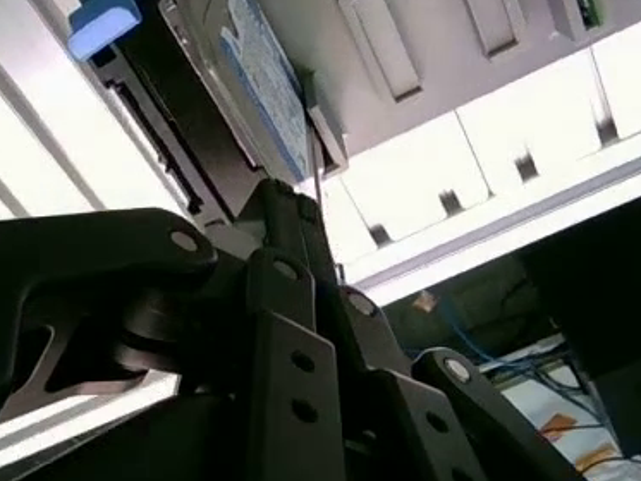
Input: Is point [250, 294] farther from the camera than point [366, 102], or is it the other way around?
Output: point [366, 102]
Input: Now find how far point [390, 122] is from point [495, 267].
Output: about 110.7 centimeters
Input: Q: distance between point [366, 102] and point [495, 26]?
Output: about 6.2 centimeters
